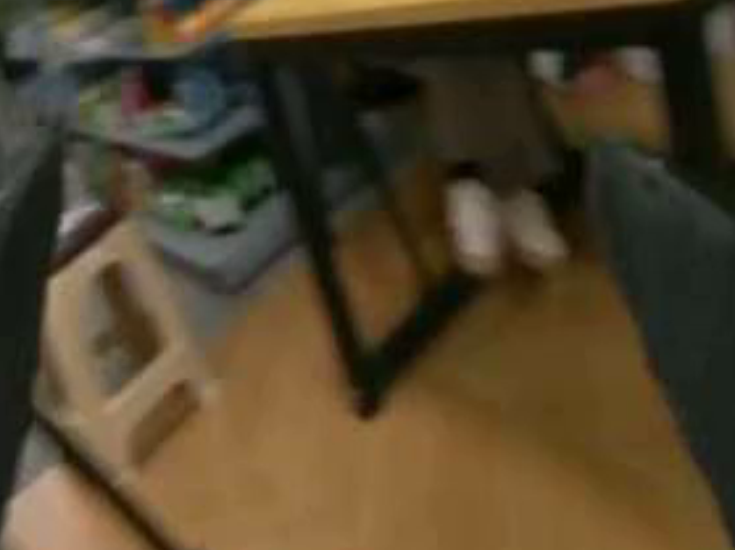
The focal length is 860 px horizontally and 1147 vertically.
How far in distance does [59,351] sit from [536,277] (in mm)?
1202

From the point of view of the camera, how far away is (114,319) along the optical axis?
7.993ft

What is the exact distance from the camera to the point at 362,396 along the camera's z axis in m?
1.957

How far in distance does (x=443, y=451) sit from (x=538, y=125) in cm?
64.5

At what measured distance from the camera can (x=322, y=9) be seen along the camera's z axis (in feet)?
4.857

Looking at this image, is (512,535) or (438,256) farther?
(438,256)

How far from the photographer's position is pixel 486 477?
5.652 ft

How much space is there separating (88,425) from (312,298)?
70.2 cm

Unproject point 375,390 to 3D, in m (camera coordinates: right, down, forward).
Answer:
(0.012, 0.192, 1.974)

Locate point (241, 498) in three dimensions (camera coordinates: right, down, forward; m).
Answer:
(-0.288, 0.375, 1.937)

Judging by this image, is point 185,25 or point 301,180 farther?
point 185,25

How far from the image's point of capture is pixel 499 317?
6.880 feet

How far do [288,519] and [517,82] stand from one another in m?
0.898

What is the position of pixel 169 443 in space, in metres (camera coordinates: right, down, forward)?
(-0.516, 0.328, 2.206)

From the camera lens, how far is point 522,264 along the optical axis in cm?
220.4

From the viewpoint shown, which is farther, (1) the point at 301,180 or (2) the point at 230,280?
(2) the point at 230,280

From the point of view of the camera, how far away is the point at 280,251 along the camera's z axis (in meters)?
2.787

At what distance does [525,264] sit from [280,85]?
794 mm

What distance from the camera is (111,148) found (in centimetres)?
325.0

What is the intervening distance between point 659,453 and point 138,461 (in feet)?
4.090

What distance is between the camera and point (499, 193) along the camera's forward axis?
2.105 metres
